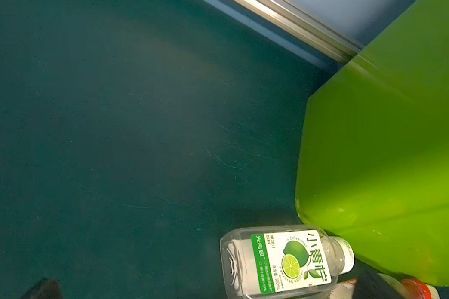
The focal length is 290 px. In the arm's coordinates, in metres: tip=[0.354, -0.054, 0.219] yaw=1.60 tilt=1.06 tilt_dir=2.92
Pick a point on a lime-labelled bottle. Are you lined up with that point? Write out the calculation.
Lime-labelled bottle: pixel (285, 261)
Going straight down, the gripper lands at: (105, 298)
Offset right in the image ~ 0.168 m
Offset up in the image ~ 0.030 m
Image right, in the arm's axes = (cos(yaw), sin(yaw)) = (cos(1.60), sin(1.60)) = (-0.029, 1.000)
Image up, in the arm's axes = (-sin(yaw), cos(yaw)) = (-1.000, -0.029)
Move = offset right * image right + offset up * image up = 0.168 * (-0.029, 1.000) + 0.030 * (-1.000, -0.029) = (-0.035, 0.167) m
Goal = tip + move = (0.354, -0.054) + (-0.035, 0.167) = (0.319, 0.113) m
Distance to move = sqrt((-0.035)**2 + 0.167**2) = 0.171 m
Lined up (within 0.02 m)? 0.171 >= 0.02, so no
